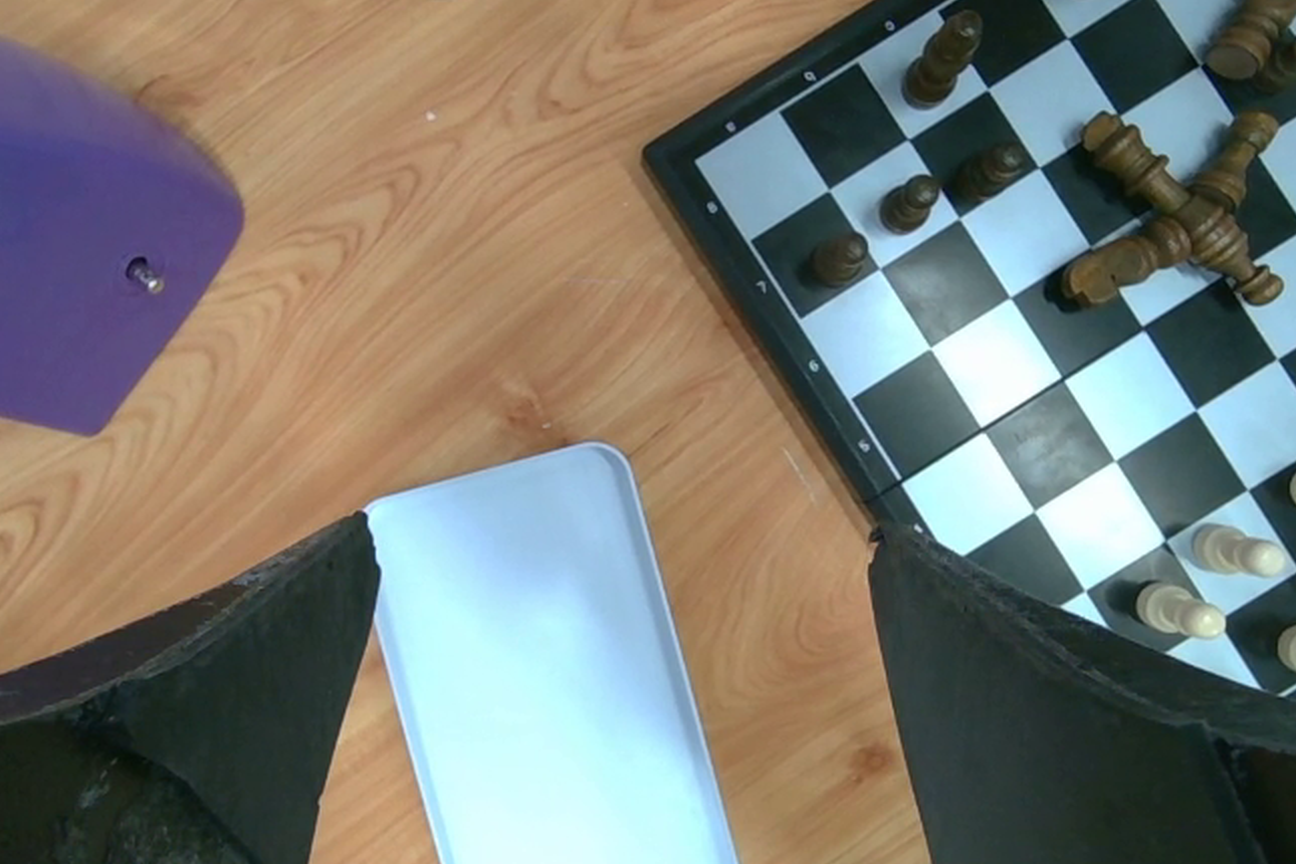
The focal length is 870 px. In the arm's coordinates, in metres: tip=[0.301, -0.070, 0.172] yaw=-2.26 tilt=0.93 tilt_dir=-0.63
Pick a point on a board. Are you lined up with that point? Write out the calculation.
Board: at (1049, 428)
Going straight down, the gripper lands at: (655, 502)
Error right in the image ≈ 0.132 m
Error up in the image ≈ 0.027 m
Image right, in the arm's axes = (cos(yaw), sin(yaw)) = (cos(-2.26), sin(-2.26)) = (-0.636, -0.772)
Image up, in the arm's axes = (-sin(yaw), cos(yaw)) = (0.772, -0.636)
Move = error right * image right + error up * image up = 0.132 * (-0.636, -0.772) + 0.027 * (0.772, -0.636) = (-0.063, -0.119) m
Target = tip + move = (0.301, -0.070) + (-0.063, -0.119) = (0.238, -0.189) m
Distance to move = sqrt((-0.063)^2 + (-0.119)^2) = 0.135 m
Lined up (within 0.02 m)? 0.135 >= 0.02, so no
